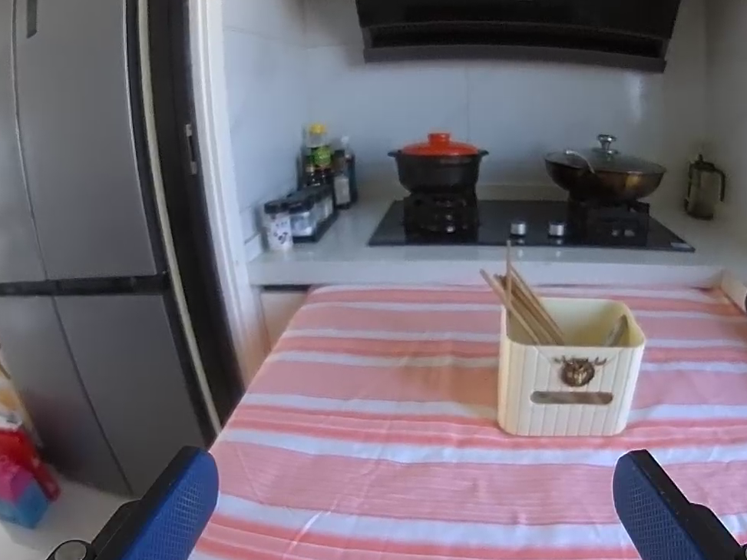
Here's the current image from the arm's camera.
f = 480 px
straight-line distance the red-lidded pot located at <440, 164> to the grey fridge located at <56, 170>: 93.2 cm.
the red-lidded pot width across: 20.5 cm.
